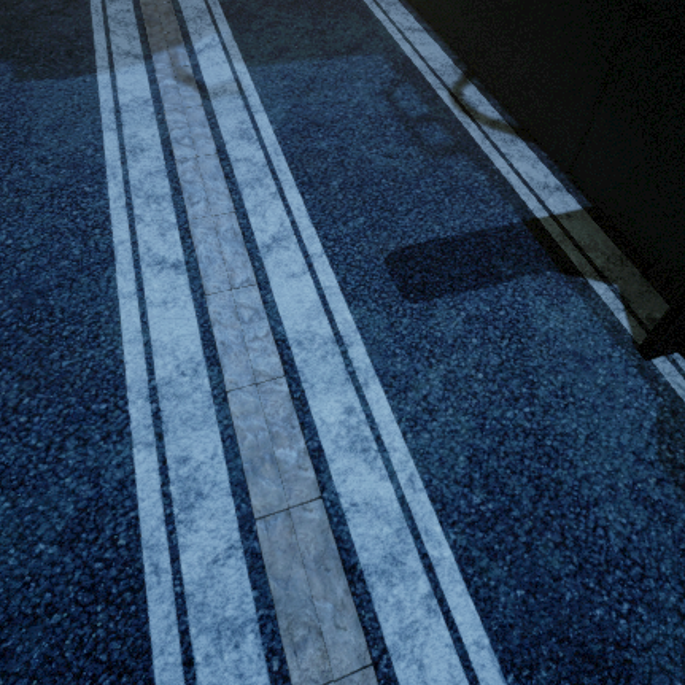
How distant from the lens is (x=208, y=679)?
356 centimetres

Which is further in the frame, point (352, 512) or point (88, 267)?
point (88, 267)

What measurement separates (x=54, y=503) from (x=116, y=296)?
218 centimetres

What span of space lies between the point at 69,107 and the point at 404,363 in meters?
6.36

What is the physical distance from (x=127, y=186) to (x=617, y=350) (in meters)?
6.14

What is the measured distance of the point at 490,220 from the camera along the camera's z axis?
20.8ft

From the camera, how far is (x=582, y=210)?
21.2ft

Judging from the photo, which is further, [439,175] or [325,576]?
[439,175]

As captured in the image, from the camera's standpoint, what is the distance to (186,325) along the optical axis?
213 inches

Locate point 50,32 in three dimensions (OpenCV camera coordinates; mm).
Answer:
(-4835, -5206, 9131)

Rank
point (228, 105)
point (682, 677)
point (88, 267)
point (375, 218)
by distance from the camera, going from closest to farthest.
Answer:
point (682, 677)
point (88, 267)
point (375, 218)
point (228, 105)

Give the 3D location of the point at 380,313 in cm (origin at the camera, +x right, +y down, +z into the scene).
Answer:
(43, -31, 543)

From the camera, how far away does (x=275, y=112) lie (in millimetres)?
7779

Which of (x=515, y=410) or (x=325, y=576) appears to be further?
(x=515, y=410)

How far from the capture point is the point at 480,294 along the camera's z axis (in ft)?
18.3

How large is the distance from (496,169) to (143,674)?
676 centimetres

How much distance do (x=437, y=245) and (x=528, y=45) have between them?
3538 mm

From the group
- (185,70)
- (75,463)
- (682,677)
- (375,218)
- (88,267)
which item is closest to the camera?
(682,677)

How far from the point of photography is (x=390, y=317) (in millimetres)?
5407

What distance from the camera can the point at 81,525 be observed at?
166 inches

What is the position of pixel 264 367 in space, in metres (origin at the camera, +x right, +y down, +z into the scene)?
(-0.72, 0.24, 5.02)

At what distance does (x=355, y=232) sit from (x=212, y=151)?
8.06ft

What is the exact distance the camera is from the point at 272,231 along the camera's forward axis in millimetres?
6213
